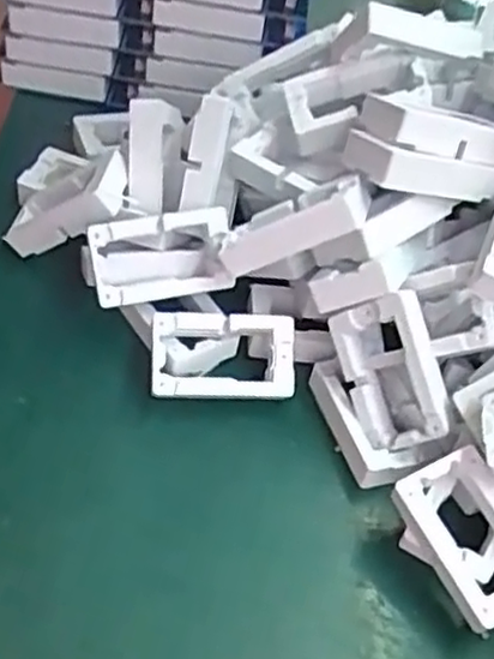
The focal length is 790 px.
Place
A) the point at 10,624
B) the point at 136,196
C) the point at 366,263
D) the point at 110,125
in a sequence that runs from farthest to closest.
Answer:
the point at 110,125 > the point at 136,196 > the point at 366,263 > the point at 10,624

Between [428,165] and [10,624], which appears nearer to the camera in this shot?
[10,624]

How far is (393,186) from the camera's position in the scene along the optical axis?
0.367 metres

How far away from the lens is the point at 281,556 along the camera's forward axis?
0.336 m

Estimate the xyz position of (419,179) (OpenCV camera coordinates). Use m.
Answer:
(0.077, -0.066, 0.370)

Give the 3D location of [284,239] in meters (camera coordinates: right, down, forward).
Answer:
(0.017, -0.040, 0.368)

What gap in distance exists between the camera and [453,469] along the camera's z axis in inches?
13.12

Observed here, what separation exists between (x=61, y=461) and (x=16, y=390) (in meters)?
0.047

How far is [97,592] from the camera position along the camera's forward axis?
0.313 metres

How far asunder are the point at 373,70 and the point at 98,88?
20.5 centimetres

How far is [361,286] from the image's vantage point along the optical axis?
360 mm

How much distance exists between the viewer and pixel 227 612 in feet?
1.029

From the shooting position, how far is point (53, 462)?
0.353m

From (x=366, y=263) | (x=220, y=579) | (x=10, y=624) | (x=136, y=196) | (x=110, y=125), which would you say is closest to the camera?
(x=10, y=624)

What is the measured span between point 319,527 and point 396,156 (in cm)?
16.8

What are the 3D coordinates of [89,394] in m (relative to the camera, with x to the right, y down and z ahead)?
(-0.077, 0.032, 0.382)

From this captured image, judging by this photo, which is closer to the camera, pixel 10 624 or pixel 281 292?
pixel 10 624

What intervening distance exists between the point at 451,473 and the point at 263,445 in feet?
0.300

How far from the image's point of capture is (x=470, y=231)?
0.418m

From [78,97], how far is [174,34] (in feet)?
0.256

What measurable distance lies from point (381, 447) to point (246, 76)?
0.229 m

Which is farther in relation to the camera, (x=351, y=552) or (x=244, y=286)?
(x=244, y=286)

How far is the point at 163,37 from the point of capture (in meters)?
0.531
